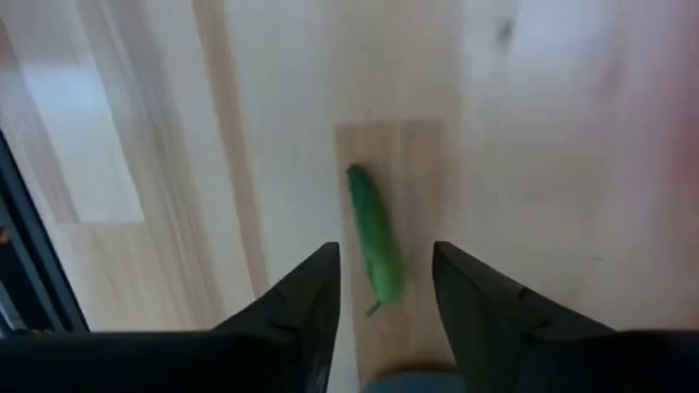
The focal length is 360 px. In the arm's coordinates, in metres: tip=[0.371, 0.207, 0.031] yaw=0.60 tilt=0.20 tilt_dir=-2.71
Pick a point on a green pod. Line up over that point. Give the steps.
Green pod: at (384, 266)
Where the gripper would land: (397, 226)
Offset right in the image ≈ -0.003 m
Offset up in the image ≈ -0.015 m
Image right, in the arm's axes = (cos(yaw), sin(yaw)) = (cos(0.60), sin(0.60)) = (0.825, 0.565)
Image up, in the arm's axes = (-sin(yaw), cos(yaw)) = (-0.565, 0.825)
Move = offset right × image right + offset up × image up = -0.003 × (0.825, 0.565) + (-0.015) × (-0.565, 0.825) = (0.006, -0.014) m
New position = tip + move = (0.371, 0.207) + (0.006, -0.014) = (0.377, 0.193) m
Length of the move = √(0.006² + (-0.014)²) = 0.015 m
Lined up to begin with (within 0.02 m)? 0.015 < 0.02, so yes
